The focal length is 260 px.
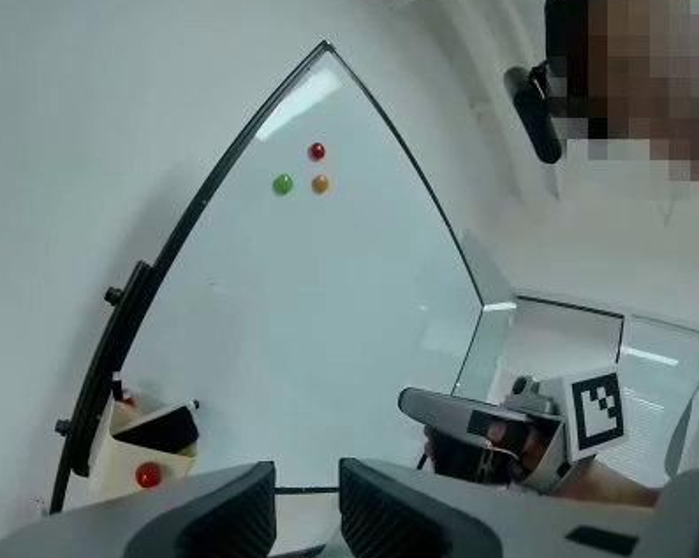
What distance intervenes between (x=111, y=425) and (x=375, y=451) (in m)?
0.712

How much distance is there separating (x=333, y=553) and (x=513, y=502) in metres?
1.713

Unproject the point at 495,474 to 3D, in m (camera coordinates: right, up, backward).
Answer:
(0.128, -0.150, -0.173)

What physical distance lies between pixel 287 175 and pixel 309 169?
0.055 metres

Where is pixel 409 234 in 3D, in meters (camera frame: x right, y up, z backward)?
(0.155, 0.115, -0.711)

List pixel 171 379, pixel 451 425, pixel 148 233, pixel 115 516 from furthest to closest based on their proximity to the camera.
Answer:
pixel 148 233
pixel 171 379
pixel 451 425
pixel 115 516

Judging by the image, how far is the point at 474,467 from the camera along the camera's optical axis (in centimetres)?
18.0

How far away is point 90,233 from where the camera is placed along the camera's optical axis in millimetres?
448

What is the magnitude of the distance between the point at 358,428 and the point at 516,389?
1.645 feet

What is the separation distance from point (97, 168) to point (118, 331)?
0.494 m

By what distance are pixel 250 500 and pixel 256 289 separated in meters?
0.362

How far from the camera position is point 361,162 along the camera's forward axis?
0.572 metres

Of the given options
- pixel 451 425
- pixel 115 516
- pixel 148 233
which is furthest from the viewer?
pixel 148 233

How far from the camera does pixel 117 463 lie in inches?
6.67

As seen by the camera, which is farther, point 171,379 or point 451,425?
point 171,379

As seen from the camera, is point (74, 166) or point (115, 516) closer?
point (115, 516)

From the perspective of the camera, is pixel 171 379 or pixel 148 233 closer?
pixel 171 379

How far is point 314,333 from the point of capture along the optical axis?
49.5 cm

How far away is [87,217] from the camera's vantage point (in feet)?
1.446

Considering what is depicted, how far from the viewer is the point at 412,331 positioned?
0.757 m

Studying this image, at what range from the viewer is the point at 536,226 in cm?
226.9

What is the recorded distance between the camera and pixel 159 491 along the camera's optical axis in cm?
5.3

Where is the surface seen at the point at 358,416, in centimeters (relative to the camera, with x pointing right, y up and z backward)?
(3.1, -34.1, -61.3)
